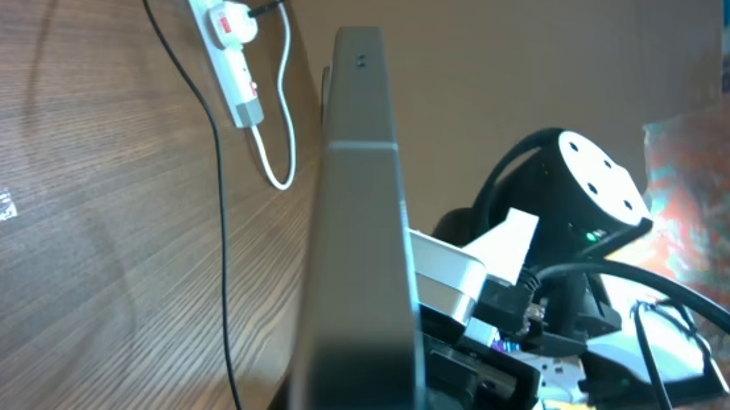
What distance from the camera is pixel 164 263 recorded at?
38.1cm

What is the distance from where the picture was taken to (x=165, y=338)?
0.36 m

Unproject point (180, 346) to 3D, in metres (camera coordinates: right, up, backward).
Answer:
(-0.168, -0.128, -0.379)

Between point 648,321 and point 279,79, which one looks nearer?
point 648,321

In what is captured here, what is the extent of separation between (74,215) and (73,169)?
0.04m

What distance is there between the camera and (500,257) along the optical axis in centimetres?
15.7

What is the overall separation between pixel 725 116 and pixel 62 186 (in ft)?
9.31

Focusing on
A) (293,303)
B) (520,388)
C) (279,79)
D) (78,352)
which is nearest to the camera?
(520,388)

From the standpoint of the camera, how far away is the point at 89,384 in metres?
0.28

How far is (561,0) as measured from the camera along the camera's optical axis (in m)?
0.82

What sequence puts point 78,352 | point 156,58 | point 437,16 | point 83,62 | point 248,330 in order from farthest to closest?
point 437,16, point 248,330, point 156,58, point 83,62, point 78,352

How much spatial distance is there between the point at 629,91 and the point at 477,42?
1.027ft

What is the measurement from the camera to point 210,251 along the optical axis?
45.3cm

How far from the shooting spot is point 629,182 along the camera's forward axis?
0.750 ft

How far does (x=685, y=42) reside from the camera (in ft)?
2.67

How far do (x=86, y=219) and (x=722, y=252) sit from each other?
3015 millimetres

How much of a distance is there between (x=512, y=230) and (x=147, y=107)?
36.6 cm

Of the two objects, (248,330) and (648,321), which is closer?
(648,321)

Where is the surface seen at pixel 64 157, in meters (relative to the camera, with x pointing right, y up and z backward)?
(-0.219, 0.035, -0.302)

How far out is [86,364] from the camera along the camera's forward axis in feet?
0.94

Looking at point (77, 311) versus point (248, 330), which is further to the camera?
point (248, 330)

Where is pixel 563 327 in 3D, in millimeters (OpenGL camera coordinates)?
(120, -75, -261)

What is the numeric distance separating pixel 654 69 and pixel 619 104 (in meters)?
0.08
